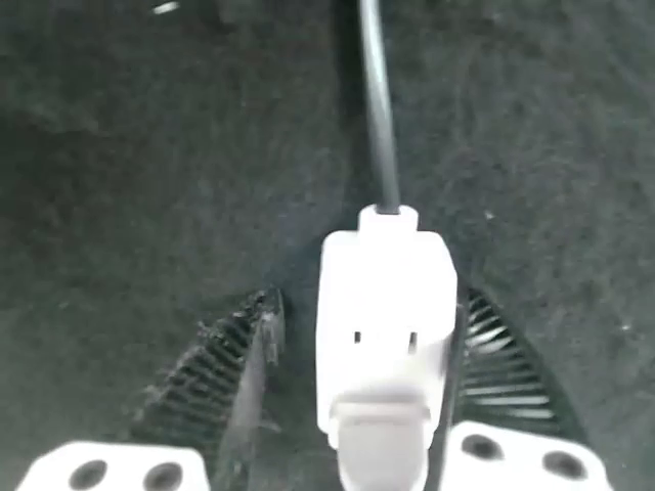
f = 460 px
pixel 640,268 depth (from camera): 11 centimeters
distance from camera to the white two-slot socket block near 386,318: 9 centimeters
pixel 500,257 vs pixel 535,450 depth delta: 4 centimeters
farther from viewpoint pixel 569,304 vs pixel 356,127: pixel 569,304
